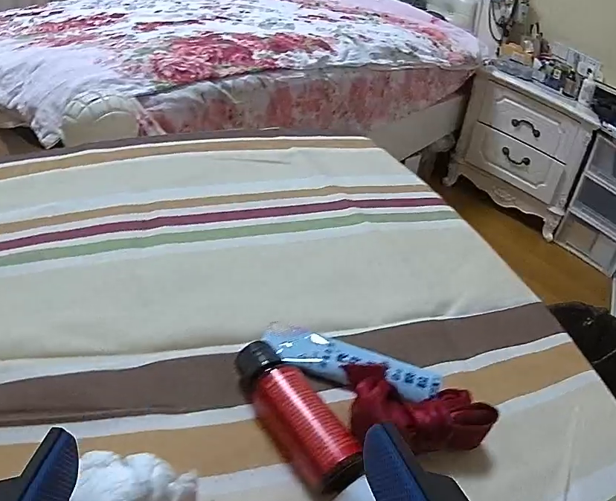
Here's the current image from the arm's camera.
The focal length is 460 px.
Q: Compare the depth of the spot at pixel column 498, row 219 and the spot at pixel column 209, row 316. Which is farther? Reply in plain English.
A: Between the spot at pixel column 498, row 219 and the spot at pixel column 209, row 316, the object deeper in the scene is the spot at pixel column 498, row 219.
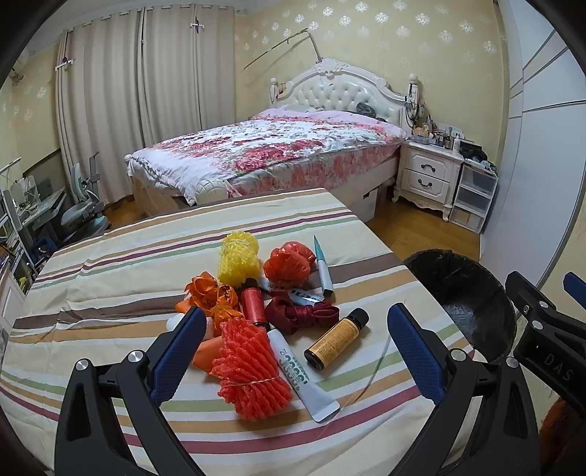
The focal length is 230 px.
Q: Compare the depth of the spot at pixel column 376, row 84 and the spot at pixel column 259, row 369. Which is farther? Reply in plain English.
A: Between the spot at pixel column 376, row 84 and the spot at pixel column 259, row 369, the object deeper in the scene is the spot at pixel column 376, row 84.
